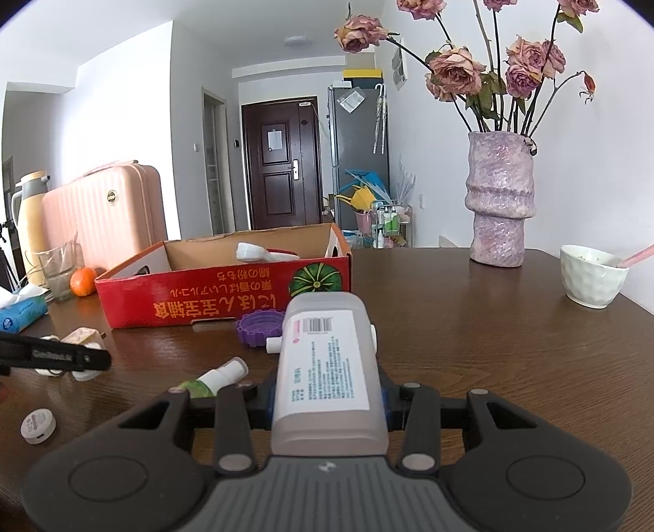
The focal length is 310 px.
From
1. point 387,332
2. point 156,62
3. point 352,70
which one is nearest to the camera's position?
point 387,332

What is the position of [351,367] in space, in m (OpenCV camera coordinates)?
(0.008, 0.034, 0.100)

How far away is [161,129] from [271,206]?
2.503 metres

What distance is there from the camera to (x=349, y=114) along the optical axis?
9.165ft

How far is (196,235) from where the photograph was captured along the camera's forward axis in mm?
3098

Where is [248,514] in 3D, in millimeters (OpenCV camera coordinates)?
(-13, 40, 37)

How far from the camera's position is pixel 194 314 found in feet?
1.121

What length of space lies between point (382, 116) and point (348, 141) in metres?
0.428

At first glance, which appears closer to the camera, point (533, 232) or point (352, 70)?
point (533, 232)

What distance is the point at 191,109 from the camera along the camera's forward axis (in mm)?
2800

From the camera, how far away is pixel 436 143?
4.777ft

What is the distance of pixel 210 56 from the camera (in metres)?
3.060

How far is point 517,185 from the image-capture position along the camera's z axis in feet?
1.447

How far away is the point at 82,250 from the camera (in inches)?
20.57

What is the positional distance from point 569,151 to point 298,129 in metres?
4.468

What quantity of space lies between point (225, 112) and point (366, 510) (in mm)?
4511

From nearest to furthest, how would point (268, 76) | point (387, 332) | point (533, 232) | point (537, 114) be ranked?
point (387, 332) < point (537, 114) < point (533, 232) < point (268, 76)

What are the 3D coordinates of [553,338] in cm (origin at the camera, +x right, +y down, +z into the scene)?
(24.5, 7.2, 26.5)

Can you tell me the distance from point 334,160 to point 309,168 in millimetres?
1735

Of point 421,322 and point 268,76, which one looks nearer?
point 421,322

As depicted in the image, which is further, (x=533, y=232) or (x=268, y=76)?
(x=268, y=76)

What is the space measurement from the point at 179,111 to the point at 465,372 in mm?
3226

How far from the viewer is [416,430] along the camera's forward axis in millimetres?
65
